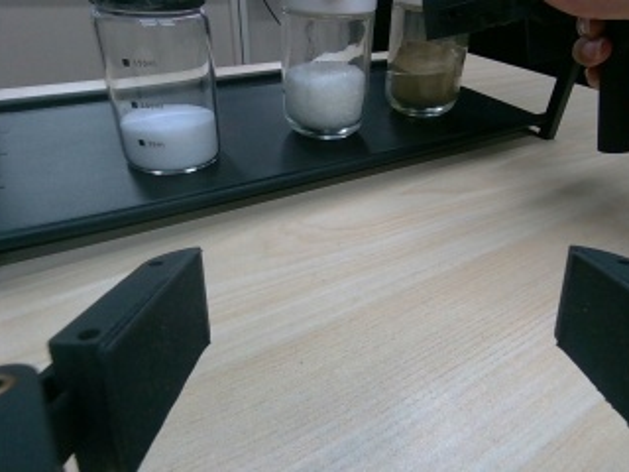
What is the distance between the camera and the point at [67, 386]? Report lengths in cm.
6.5 cm.
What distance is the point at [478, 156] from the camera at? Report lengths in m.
0.307 m.
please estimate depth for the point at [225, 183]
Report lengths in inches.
9.8 in.
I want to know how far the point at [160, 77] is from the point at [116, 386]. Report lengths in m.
0.194 m.
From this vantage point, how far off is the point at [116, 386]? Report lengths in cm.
6.6 cm.
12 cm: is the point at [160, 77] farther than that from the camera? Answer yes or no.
Yes.
